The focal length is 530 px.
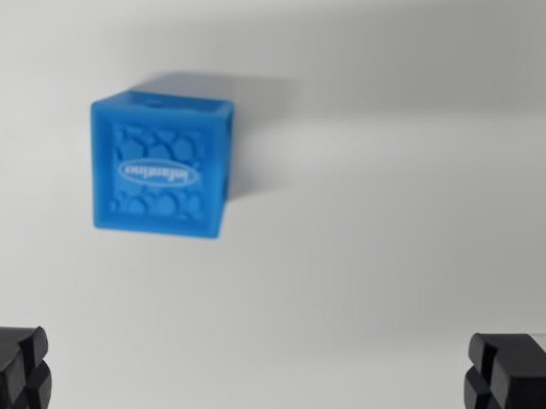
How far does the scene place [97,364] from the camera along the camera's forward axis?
306 mm

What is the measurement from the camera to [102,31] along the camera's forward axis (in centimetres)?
25.3

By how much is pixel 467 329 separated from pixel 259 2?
0.675 ft

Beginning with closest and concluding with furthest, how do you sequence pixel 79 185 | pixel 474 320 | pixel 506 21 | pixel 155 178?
pixel 155 178, pixel 506 21, pixel 79 185, pixel 474 320

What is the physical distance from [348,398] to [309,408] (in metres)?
0.024

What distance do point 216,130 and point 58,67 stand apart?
0.099 metres

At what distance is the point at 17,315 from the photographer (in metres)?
0.297

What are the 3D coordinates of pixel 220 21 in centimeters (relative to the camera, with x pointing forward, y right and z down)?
(25.1, -2.5, -8.7)

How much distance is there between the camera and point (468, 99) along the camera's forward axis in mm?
260

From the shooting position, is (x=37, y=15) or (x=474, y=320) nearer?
(x=37, y=15)

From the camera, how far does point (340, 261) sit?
286 mm

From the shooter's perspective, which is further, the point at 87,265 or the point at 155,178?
the point at 87,265

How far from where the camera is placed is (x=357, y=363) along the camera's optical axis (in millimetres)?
304

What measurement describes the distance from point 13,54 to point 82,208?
0.268 feet

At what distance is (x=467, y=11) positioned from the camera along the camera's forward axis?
0.817 feet

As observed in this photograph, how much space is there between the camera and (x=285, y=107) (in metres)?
0.262

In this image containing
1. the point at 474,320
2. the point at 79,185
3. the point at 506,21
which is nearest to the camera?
the point at 506,21

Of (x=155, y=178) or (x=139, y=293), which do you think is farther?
(x=139, y=293)

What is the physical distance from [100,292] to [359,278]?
14.3 centimetres

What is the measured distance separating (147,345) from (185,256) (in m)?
0.060

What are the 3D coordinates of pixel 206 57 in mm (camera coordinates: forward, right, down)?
(256, -32, -71)

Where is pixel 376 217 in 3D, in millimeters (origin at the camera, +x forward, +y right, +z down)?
(278, 54, 7)

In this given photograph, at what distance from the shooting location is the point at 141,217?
8.86 inches
